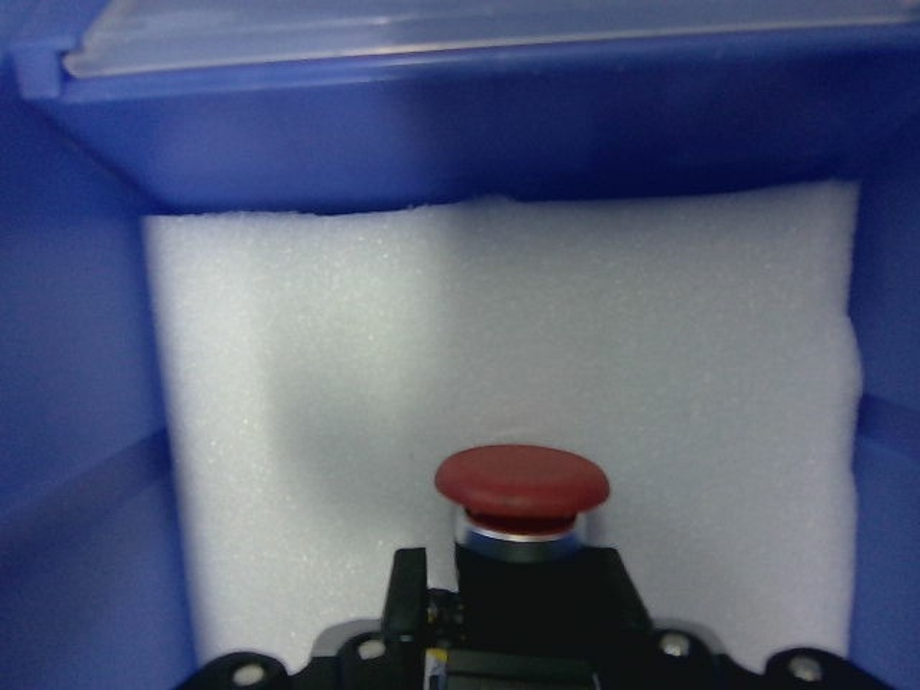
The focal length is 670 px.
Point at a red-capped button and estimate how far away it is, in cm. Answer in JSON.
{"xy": [506, 485], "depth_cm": 15.0}
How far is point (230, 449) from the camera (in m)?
0.18
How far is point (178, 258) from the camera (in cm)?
17.1
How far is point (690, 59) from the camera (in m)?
0.12
